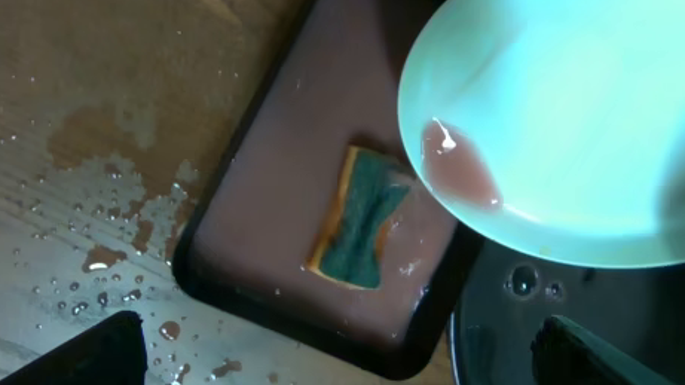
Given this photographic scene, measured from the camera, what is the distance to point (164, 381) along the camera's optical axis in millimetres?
334

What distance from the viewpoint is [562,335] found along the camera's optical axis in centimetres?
8.7

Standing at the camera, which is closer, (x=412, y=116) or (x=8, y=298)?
(x=412, y=116)

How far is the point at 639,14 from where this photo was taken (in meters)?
0.194

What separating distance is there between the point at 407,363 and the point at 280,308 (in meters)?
0.109

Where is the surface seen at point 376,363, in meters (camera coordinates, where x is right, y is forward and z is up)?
(0.026, 0.368, -0.128)

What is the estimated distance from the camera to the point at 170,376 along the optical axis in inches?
13.18

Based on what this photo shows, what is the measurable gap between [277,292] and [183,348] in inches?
2.89

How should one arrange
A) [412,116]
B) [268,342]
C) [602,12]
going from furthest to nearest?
[268,342]
[412,116]
[602,12]

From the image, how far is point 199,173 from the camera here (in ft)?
1.080

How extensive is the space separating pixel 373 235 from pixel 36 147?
0.755 ft

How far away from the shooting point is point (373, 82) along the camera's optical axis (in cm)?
35.2

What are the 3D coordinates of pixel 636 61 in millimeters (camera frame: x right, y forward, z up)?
(131, 211, 58)

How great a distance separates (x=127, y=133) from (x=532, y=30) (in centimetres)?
25.2

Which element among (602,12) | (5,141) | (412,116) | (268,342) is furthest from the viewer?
(268,342)

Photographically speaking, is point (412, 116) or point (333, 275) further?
point (333, 275)

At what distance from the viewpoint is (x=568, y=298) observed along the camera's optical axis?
402mm

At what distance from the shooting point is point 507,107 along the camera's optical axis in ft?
0.792

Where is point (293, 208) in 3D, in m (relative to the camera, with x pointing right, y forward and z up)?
(-0.035, 0.345, -0.011)

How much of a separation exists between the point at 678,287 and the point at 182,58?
1.492 ft

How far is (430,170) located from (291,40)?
147mm

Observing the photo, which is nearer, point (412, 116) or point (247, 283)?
point (412, 116)

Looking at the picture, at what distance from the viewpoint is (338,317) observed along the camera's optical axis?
359mm
